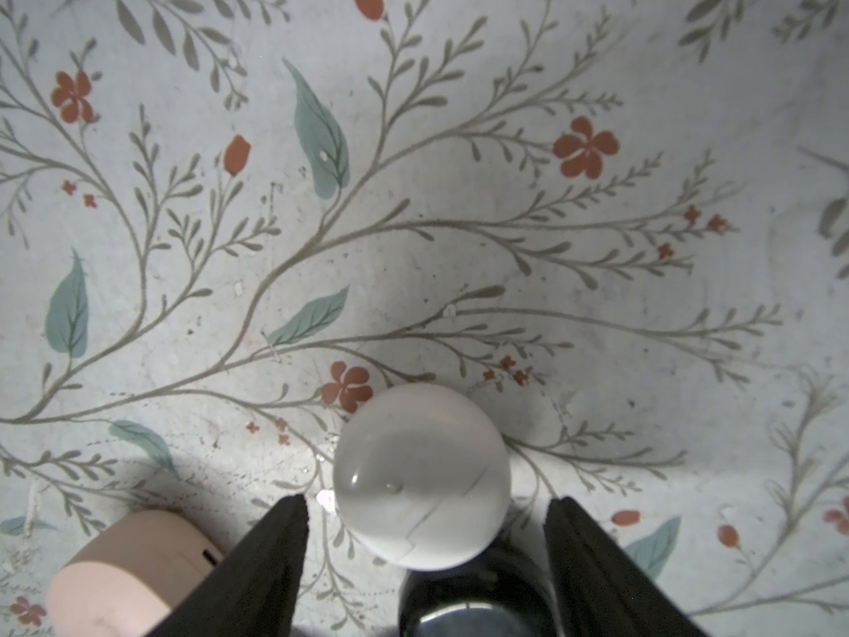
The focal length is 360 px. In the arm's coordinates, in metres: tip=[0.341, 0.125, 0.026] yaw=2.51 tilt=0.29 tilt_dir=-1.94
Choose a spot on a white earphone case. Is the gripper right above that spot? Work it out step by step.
White earphone case: pixel (420, 479)
Where the gripper would land: (432, 515)
Offset right in the image ≈ -0.003 m
Offset up in the image ≈ 0.010 m
Image right, in the arm's axes = (cos(yaw), sin(yaw)) = (cos(2.51), sin(2.51)) = (-0.807, 0.590)
Image up, in the arm's axes = (-sin(yaw), cos(yaw)) = (-0.590, -0.807)
Move = offset right * image right + offset up * image up = -0.003 * (-0.807, 0.590) + 0.010 * (-0.590, -0.807) = (-0.003, -0.010) m
Target = tip + move = (0.341, 0.125) + (-0.003, -0.010) = (0.338, 0.115) m
Distance to move = sqrt((-0.003)^2 + (-0.010)^2) = 0.010 m
Lined up (within 0.02 m)? 0.010 < 0.02, so yes
